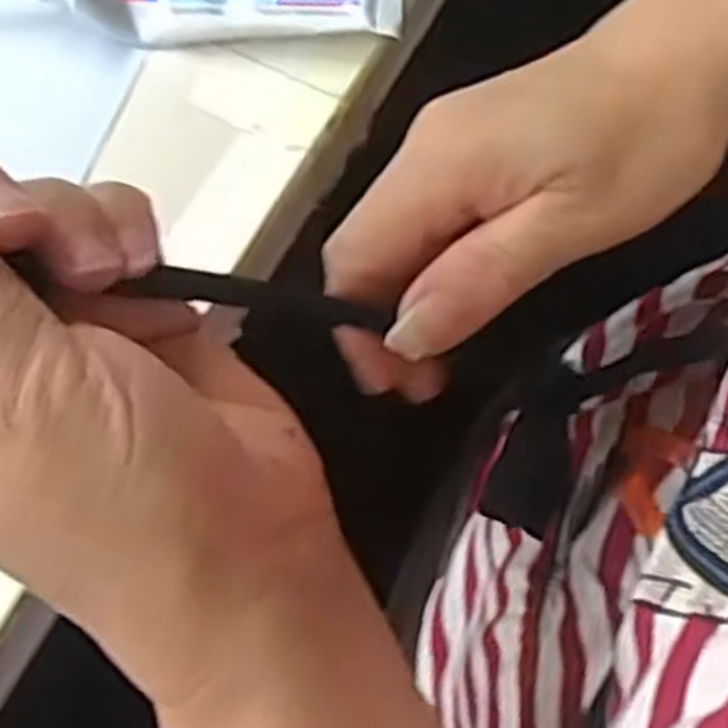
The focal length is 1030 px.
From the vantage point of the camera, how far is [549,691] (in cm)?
29.5

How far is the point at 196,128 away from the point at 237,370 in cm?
12.8

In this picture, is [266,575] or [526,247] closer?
[266,575]

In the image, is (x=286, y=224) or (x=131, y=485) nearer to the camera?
(x=131, y=485)

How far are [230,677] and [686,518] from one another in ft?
0.375

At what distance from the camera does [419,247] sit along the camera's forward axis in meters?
0.264

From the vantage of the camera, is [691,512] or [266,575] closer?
[266,575]

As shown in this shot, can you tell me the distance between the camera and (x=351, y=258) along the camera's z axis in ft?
0.873

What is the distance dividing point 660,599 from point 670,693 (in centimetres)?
2.3

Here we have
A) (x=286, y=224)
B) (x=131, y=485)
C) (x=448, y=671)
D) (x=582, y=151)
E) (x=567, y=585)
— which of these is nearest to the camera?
(x=131, y=485)

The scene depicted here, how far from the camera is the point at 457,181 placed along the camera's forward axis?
25.4 centimetres

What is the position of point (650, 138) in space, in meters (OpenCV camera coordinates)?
(0.071, -0.056, 0.249)

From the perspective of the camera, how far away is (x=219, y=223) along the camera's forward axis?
12.67 inches

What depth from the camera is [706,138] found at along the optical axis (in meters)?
0.254

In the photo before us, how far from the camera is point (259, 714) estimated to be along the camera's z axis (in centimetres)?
20.1

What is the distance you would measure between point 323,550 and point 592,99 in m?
0.126

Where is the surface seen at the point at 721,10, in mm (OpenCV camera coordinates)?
(91, -90, 254)

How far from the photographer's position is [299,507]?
21.3cm

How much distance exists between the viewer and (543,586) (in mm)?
309

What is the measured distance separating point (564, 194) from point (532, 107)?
0.023 metres

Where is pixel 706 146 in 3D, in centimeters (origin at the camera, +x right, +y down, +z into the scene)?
(8.6, -5.5, 25.5)

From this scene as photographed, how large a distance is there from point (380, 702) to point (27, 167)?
0.724 feet

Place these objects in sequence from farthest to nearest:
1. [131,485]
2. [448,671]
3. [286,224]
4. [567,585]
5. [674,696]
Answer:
[448,671], [286,224], [567,585], [674,696], [131,485]
